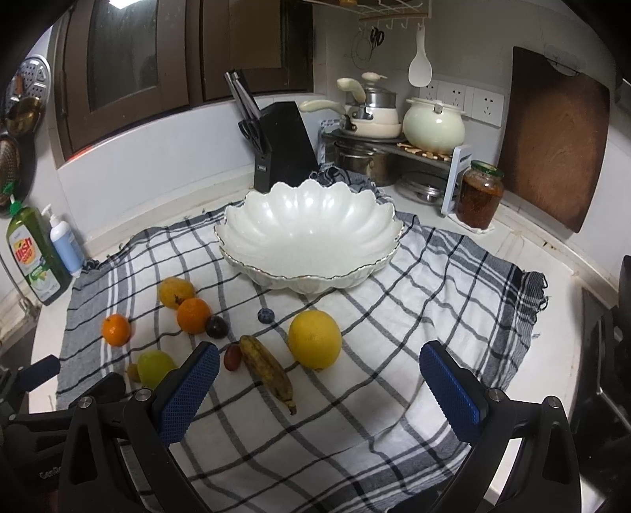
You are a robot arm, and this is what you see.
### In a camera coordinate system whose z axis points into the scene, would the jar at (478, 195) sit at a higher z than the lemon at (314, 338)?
yes

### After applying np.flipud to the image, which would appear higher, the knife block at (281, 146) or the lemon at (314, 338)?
the lemon

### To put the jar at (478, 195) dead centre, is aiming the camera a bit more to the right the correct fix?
yes

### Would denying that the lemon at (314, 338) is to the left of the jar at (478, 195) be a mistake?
yes

